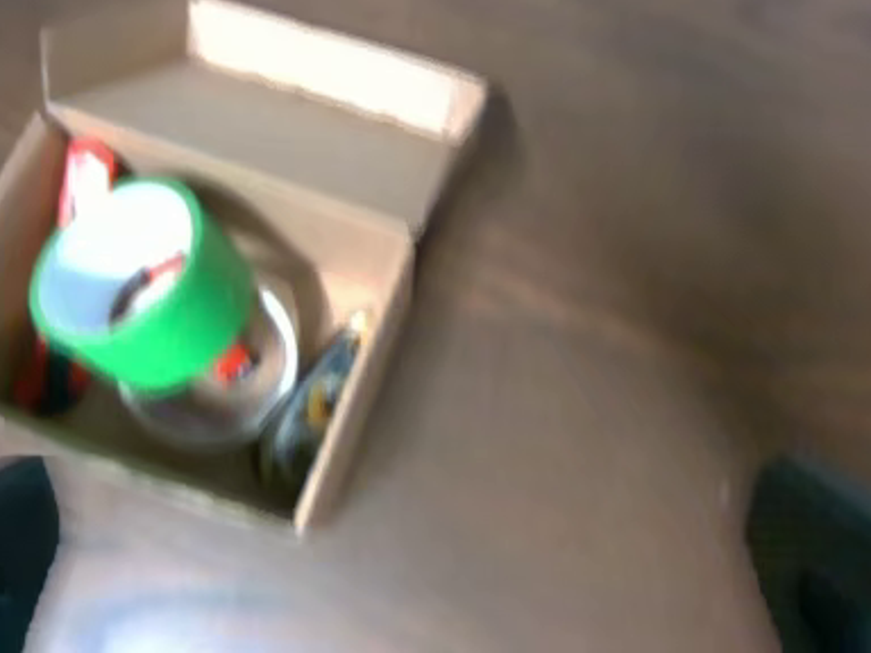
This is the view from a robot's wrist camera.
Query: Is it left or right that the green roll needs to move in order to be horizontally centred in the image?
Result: right
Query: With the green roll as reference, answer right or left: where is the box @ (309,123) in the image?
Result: right
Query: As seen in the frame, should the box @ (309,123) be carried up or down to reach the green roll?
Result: down
